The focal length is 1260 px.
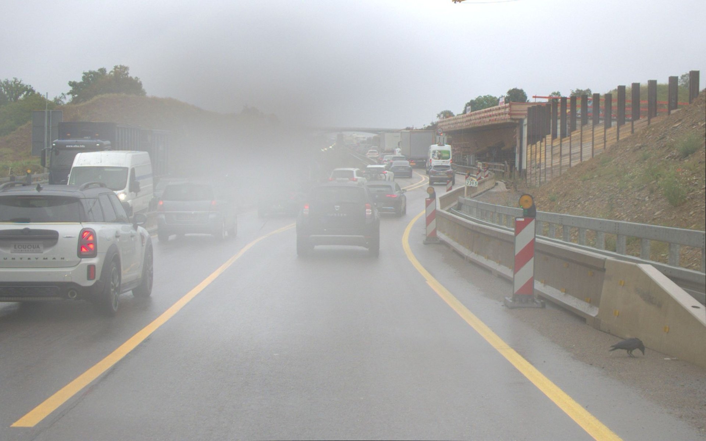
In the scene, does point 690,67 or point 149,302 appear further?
point 690,67

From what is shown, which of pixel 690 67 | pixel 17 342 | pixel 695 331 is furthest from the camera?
pixel 690 67

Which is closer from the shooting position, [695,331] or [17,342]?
[695,331]

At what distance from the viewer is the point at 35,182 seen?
13955 millimetres

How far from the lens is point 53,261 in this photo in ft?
45.7

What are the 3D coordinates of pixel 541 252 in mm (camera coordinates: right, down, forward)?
(2509, 479, 16559)

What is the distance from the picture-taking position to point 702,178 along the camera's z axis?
1222 inches

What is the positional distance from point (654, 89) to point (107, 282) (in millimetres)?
7411

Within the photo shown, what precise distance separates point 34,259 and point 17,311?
0.67m

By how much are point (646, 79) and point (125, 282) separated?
7132 mm

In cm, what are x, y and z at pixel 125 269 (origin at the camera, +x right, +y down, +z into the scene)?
(-257, 61, 1437)

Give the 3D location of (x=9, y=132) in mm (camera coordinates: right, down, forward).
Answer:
(-3758, -914, 13881)

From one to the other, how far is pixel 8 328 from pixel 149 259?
170cm

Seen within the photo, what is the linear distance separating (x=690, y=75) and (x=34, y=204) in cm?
833

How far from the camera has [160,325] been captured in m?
14.2

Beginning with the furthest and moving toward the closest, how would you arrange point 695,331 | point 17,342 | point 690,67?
point 690,67, point 17,342, point 695,331

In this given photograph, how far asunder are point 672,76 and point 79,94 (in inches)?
295

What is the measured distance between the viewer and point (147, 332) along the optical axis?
1387 centimetres

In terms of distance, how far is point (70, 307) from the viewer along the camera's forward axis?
13928 millimetres

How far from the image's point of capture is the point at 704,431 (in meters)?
8.30

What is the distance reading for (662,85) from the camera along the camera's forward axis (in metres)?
16.3

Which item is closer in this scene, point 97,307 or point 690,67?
point 97,307

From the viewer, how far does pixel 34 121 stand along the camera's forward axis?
14.1m
